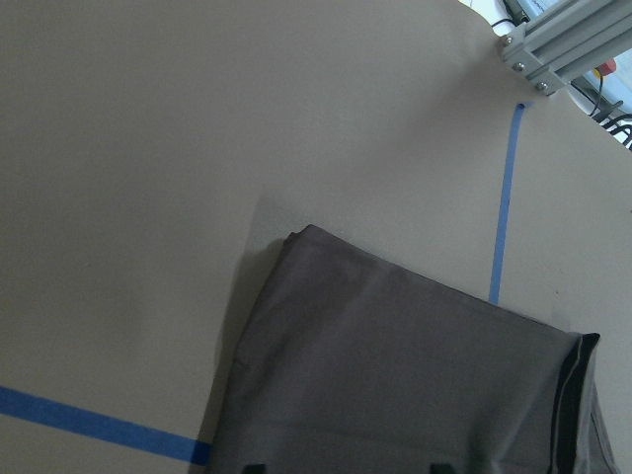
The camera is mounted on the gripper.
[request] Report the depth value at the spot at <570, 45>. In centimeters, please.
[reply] Depth: 38.9 cm.
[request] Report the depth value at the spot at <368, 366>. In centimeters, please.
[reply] Depth: 28.2 cm.
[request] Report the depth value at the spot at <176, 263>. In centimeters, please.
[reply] Depth: 24.0 cm.
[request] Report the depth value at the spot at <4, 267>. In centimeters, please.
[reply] Depth: 20.2 cm.
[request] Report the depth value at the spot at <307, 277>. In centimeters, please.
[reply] Depth: 27.4 cm.
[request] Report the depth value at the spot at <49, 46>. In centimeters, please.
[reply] Depth: 23.3 cm.
